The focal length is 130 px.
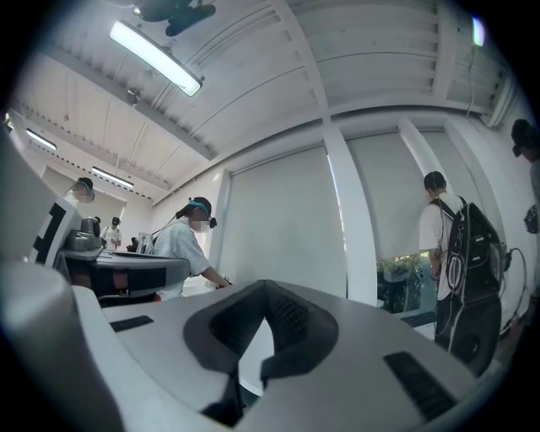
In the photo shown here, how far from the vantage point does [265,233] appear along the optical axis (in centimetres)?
138.1

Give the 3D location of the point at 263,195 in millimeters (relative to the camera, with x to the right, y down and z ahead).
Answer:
(-53, -272, 1551)

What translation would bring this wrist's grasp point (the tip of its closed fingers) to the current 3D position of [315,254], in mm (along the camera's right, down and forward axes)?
(430, 279, 975)

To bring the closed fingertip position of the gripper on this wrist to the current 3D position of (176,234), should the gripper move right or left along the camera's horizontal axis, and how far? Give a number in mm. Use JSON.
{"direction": "left", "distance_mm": 513}

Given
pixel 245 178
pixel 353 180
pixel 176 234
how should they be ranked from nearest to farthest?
1. pixel 176 234
2. pixel 353 180
3. pixel 245 178

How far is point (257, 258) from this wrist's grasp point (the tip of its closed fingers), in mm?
1292

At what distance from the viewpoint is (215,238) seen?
1.588 meters

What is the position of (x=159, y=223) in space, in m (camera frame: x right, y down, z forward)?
(-3.006, 0.158, 2.891)

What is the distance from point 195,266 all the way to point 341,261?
1.082 metres

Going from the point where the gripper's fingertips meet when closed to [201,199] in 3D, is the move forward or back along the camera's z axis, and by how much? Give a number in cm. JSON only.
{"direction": "forward", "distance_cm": 76.1}

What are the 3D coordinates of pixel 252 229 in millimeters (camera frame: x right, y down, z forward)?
(-179, 137, 1478)

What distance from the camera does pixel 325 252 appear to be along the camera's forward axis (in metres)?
1.045

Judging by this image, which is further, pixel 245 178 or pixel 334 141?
pixel 245 178

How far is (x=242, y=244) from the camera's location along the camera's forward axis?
1.481m

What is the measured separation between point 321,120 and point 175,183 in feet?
10.318

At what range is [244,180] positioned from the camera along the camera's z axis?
5.929 feet

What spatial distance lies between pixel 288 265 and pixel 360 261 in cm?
62.1

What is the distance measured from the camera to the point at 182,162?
6.649 ft

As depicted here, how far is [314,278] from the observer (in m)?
1.019

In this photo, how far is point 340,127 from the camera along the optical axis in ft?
3.743

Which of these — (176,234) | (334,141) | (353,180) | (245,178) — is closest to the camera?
(176,234)

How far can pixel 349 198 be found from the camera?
96.6 cm

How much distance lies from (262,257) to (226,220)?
770 millimetres

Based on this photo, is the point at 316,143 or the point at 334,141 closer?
the point at 334,141

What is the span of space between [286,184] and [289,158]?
0.393 meters

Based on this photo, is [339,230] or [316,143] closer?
[339,230]

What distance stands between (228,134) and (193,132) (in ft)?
1.683
